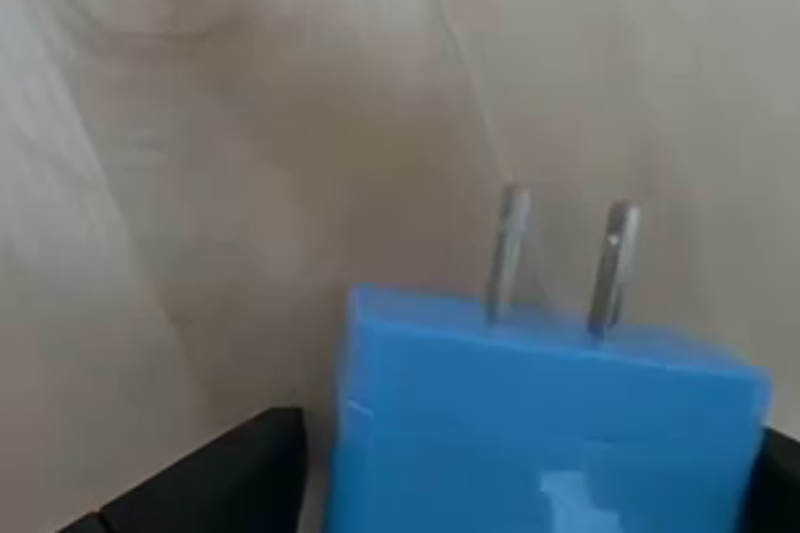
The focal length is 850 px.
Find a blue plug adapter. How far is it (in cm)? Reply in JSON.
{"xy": [526, 529], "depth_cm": 8.9}
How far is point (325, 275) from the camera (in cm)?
10.8
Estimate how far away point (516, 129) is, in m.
0.11
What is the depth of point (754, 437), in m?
0.09
